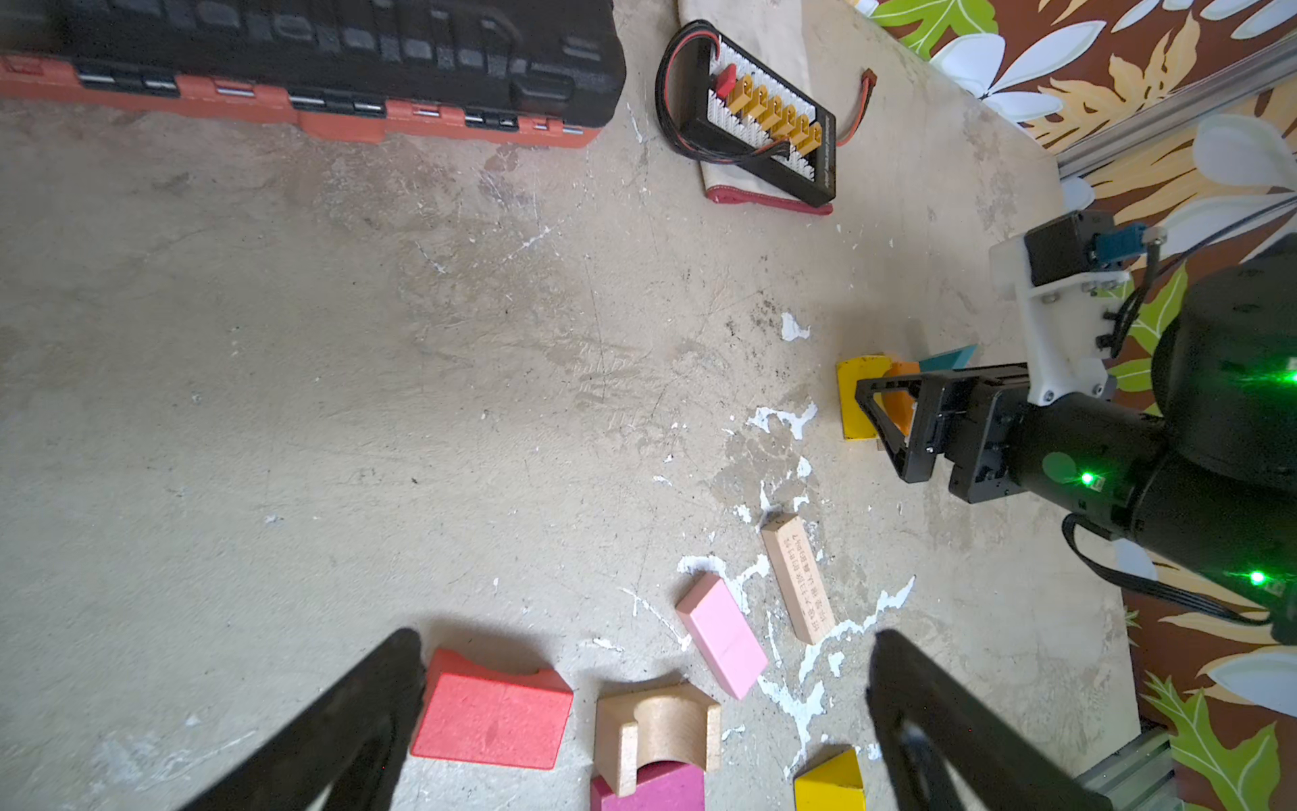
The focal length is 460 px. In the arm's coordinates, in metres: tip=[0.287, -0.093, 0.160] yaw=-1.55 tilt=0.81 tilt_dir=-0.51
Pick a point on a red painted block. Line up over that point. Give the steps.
Red painted block: pixel (493, 716)
Spot straight below the gripper: (496, 572)
Gap right in the picture ≈ -0.003 m
Gap up in the picture ≈ -0.051 m
Picture right, in the arm's axes = (cos(yaw), sin(yaw)) = (cos(-1.55), sin(-1.55)) = (0.021, -1.000)
Picture up, in the arm's axes = (-sin(yaw), cos(yaw)) = (1.000, 0.021)
Move = gap right × picture right + gap up × picture up = -0.003 × (0.021, -1.000) + (-0.051) × (1.000, 0.021) = (-0.051, 0.002) m
Target = tip + move = (0.287, -0.093) + (-0.051, 0.002) = (0.236, -0.091) m
Length of the move = √((-0.051)² + 0.002²) = 0.051 m
Already lined up (within 0.02 m)? 0.051 ≥ 0.02, so no
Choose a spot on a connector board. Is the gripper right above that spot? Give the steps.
Connector board: pixel (763, 113)
Spot straight below the gripper: (496, 572)
Gap right in the picture ≈ 0.153 m
Gap up in the picture ≈ 0.277 m
Picture right, in the arm's axes = (cos(yaw), sin(yaw)) = (cos(-1.55), sin(-1.55)) = (0.021, -1.000)
Picture up, in the arm's axes = (-sin(yaw), cos(yaw)) = (1.000, 0.021)
Move = gap right × picture right + gap up × picture up = 0.153 × (0.021, -1.000) + 0.277 × (1.000, 0.021) = (0.280, -0.147) m
Target = tip + move = (0.287, -0.093) + (0.280, -0.147) = (0.567, -0.240) m
Length of the move = √(0.280² + (-0.147)²) = 0.316 m
Lined up (within 0.02 m)? 0.316 ≥ 0.02, so no
